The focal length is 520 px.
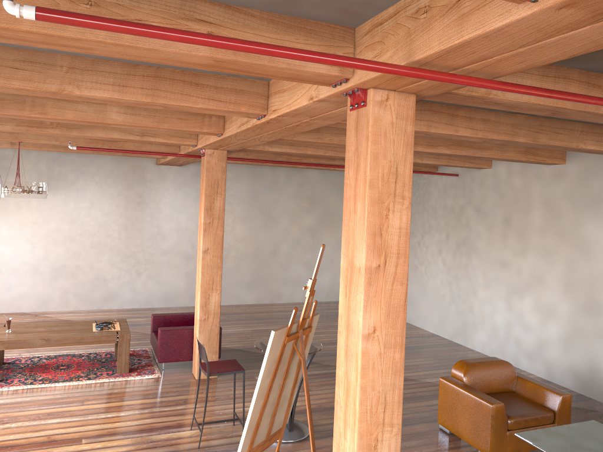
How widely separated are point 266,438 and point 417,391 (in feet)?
11.6

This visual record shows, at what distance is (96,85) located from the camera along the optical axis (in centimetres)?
370

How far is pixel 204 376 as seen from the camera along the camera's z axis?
6986mm

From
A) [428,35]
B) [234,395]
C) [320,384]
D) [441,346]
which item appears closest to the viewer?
[428,35]

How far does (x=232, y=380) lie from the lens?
22.9ft

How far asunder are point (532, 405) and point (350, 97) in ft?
13.8

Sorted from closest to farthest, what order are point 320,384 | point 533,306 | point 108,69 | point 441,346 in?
point 108,69 → point 320,384 → point 533,306 → point 441,346

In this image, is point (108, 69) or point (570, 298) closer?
point (108, 69)

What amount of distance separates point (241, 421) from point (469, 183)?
592cm

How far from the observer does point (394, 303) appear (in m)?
2.94

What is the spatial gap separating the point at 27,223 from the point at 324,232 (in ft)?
21.2

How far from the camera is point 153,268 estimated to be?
1125 cm

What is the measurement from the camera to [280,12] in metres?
2.64

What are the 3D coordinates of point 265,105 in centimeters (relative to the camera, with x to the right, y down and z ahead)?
(-29, -77, 417)

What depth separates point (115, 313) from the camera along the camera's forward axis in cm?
1053

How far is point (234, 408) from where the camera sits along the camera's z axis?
5.59 m

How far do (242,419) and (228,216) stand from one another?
21.4ft

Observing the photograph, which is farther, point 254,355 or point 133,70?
point 254,355

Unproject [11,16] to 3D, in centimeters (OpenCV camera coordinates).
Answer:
(-123, -79, 221)

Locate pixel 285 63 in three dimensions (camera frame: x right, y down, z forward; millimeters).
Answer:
(-83, -710, 2672)

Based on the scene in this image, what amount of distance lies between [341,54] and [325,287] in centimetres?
1042

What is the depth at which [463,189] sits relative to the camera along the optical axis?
9.41 m

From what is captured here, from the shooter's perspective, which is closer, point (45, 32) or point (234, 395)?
point (45, 32)
